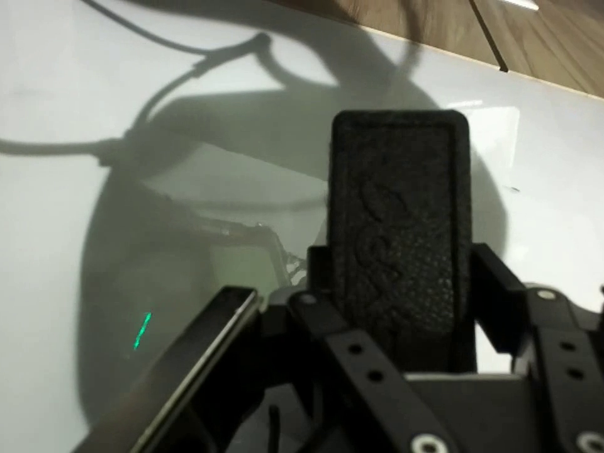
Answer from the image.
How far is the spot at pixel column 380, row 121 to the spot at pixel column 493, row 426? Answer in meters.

0.112

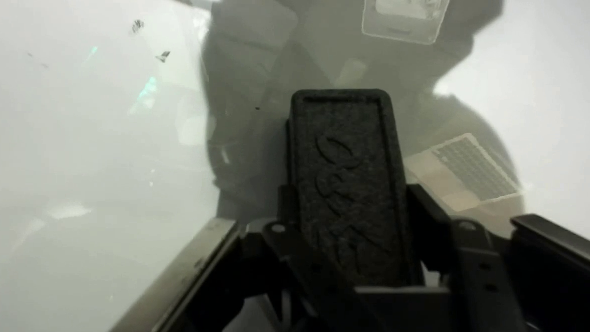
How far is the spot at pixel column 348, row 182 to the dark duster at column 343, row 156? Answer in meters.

0.013

